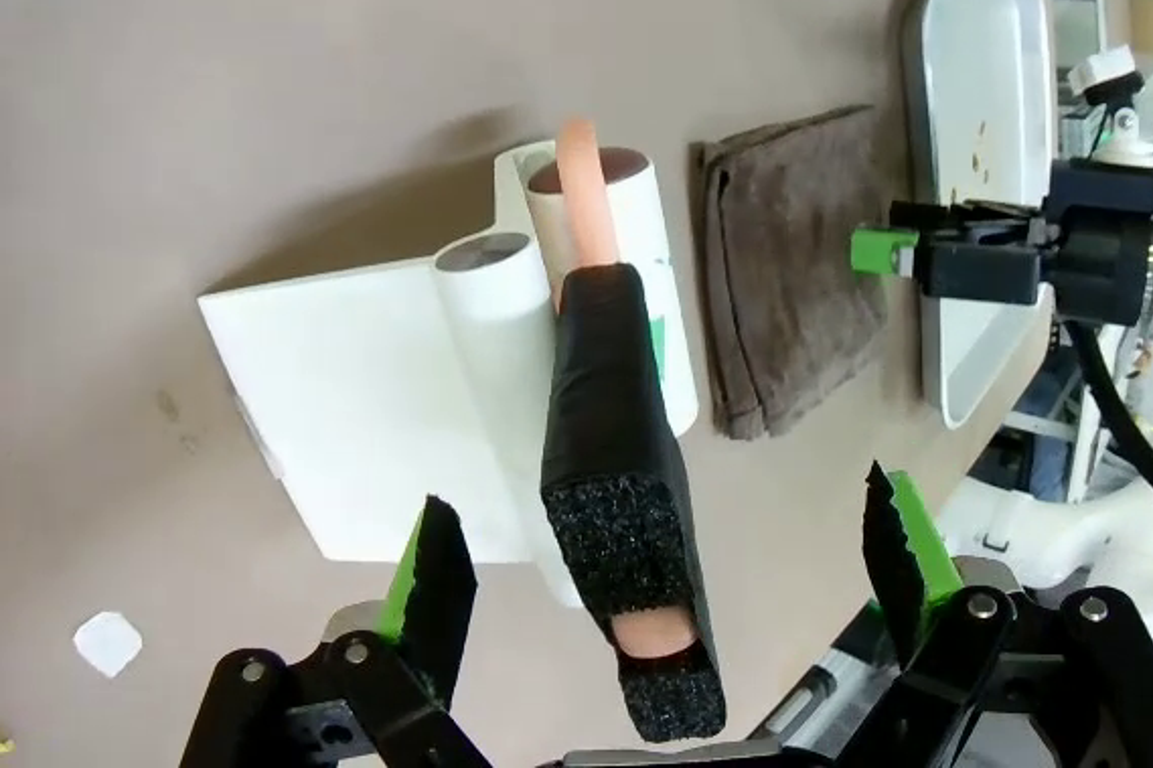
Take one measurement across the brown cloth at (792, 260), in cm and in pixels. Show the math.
Physical size: about 16.7 cm
Endpoints: (792, 124), (792, 426)
Size in pixels = 426 - 124 = 302 px
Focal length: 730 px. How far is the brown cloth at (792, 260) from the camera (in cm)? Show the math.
Depth = focal length * physical size / size in pixels = 730 * 16.7 / 302 = 40.4 cm
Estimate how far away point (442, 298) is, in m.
0.162
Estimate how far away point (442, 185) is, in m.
0.243
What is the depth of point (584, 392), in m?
0.130
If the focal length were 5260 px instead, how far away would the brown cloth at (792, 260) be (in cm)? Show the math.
Depth = focal length * physical size / size in pixels = 5260 * 16.7 / 302 = 290.9 cm
